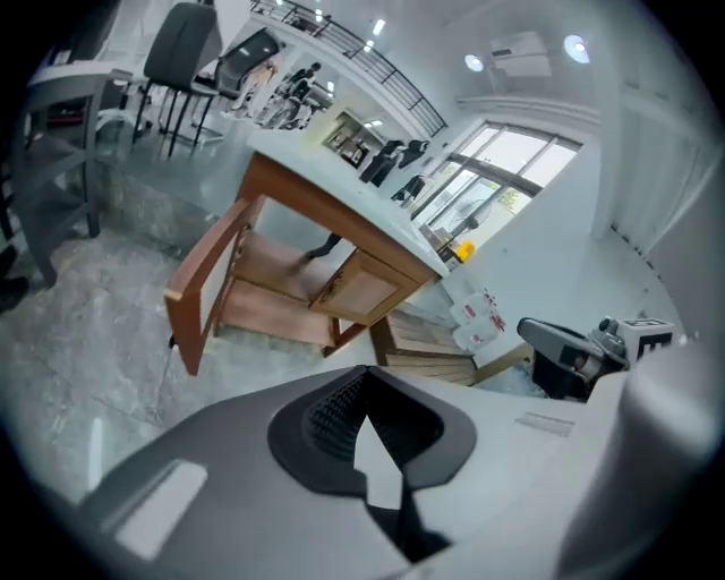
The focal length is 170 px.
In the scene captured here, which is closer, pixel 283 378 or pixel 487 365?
pixel 283 378

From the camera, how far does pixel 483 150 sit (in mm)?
3309

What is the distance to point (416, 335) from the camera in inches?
53.55

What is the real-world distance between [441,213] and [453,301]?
243.4cm

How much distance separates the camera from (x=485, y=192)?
121.48 inches

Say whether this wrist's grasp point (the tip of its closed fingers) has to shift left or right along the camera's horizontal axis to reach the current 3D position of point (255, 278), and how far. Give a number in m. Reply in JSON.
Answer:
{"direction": "left", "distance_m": 0.314}

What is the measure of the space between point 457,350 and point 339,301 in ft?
5.66

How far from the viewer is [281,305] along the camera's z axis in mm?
759

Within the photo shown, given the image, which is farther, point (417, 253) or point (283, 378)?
point (283, 378)

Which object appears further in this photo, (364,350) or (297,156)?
(364,350)

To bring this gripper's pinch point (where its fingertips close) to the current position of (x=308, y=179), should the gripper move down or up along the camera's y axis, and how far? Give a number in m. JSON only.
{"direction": "up", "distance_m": 0.240}

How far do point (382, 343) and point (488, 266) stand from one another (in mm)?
2390

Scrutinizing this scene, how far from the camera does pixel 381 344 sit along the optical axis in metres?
1.20

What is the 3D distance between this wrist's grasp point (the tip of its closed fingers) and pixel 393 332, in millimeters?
1144

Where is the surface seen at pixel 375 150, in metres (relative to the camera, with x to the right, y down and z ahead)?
(0.074, -1.014, 1.080)

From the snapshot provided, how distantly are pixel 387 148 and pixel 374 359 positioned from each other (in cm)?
120.7

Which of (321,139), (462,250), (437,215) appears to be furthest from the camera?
(437,215)

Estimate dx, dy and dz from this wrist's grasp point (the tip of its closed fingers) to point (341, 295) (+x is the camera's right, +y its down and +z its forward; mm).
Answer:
(-82, -24, 409)

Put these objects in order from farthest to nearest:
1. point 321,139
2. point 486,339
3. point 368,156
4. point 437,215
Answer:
point 437,215, point 486,339, point 368,156, point 321,139

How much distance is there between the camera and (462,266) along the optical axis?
2798mm

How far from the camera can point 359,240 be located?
0.39 meters

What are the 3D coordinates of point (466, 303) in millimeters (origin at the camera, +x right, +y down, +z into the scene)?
(1269, 223, 1969)

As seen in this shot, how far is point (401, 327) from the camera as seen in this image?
1292 mm

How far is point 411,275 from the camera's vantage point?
50.4 centimetres

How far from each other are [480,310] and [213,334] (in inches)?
94.93

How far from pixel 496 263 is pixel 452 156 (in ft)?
12.80

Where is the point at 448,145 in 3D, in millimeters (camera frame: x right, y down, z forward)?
(2480, -4218, 3986)
